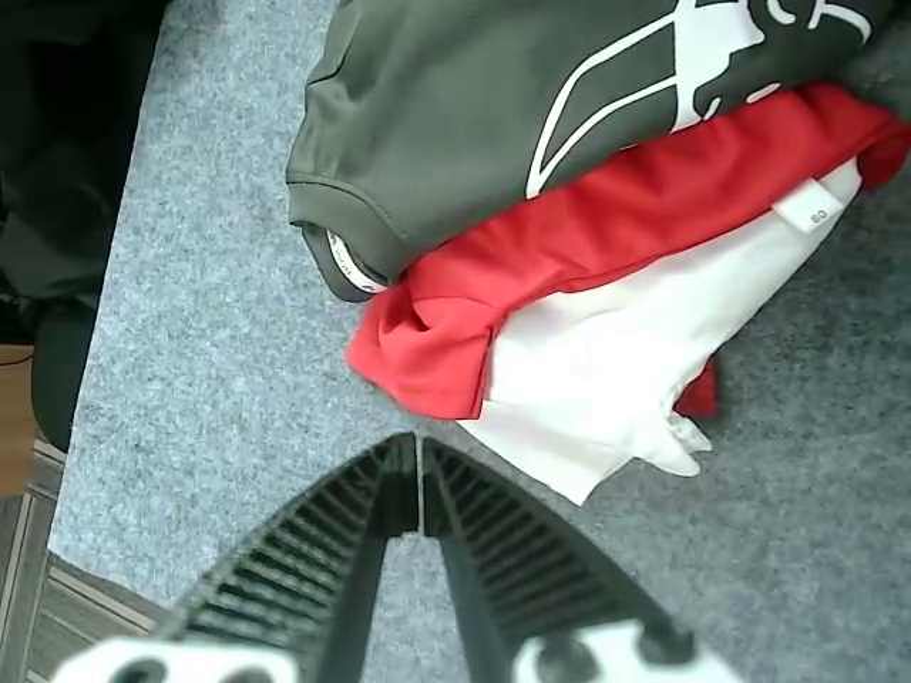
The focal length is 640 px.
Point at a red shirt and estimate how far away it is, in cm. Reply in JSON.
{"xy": [571, 256], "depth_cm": 23.2}
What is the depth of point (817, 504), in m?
0.257
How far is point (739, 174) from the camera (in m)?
0.217
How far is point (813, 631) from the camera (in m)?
0.256
